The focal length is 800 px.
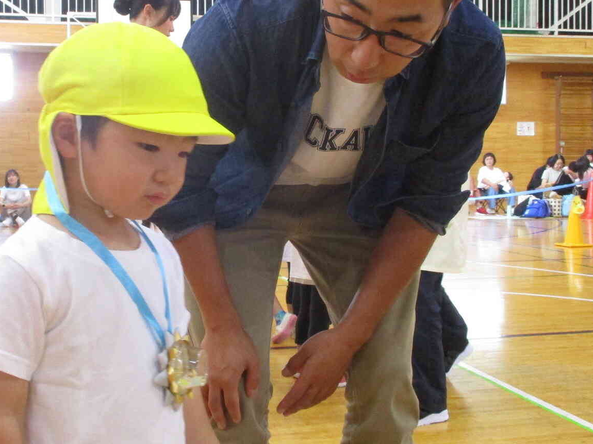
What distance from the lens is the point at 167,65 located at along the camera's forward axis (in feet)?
3.30

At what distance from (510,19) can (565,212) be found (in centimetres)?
412

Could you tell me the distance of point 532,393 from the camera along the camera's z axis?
10.3ft

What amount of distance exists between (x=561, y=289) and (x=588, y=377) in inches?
91.7

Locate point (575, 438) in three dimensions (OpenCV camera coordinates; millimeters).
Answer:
(863, 673, 2623)

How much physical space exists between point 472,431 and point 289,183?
1.51 m

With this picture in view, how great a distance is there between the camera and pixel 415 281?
5.18 feet

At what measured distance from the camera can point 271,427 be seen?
268 cm

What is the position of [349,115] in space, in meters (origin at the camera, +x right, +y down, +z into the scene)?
(0.09, -0.19, 1.44)

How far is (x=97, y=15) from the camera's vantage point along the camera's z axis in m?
12.4

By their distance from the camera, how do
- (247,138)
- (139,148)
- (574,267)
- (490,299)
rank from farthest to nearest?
(574,267)
(490,299)
(247,138)
(139,148)

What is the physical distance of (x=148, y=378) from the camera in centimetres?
104

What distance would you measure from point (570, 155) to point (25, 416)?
51.5 feet

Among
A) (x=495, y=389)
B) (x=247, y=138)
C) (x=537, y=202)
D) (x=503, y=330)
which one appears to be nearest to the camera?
(x=247, y=138)

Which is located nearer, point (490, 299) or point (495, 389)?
point (495, 389)

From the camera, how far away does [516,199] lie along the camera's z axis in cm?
1372

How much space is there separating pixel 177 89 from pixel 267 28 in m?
0.37

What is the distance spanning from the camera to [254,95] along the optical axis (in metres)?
1.36

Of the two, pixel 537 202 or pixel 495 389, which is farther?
pixel 537 202

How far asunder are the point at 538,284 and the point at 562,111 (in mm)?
10423

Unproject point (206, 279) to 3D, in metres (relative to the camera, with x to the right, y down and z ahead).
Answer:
(-0.16, 0.10, 1.37)

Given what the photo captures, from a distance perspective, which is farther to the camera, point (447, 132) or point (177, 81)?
point (447, 132)

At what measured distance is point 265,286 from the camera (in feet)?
4.91
